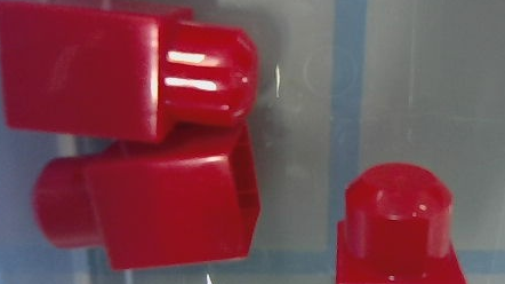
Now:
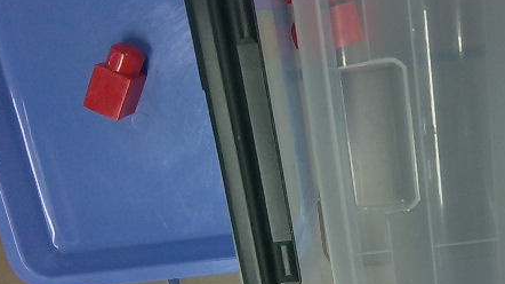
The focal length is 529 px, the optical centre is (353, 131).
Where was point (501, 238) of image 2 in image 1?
out of view
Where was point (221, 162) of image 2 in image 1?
out of view
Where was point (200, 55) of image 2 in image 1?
out of view
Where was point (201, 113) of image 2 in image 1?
out of view
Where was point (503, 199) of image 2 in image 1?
out of view
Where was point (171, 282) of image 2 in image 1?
out of view
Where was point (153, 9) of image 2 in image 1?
out of view
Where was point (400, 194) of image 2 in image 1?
out of view
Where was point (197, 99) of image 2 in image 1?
out of view
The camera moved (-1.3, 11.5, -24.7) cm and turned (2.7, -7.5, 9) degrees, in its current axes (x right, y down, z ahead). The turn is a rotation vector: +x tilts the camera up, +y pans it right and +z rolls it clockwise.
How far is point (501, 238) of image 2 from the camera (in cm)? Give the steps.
In image 1: out of view, so can't triangulate
Depth by eye ≈ 48.6 cm
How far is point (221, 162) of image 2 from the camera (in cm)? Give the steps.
In image 1: out of view, so can't triangulate
Depth by eye ≈ 28.6 cm
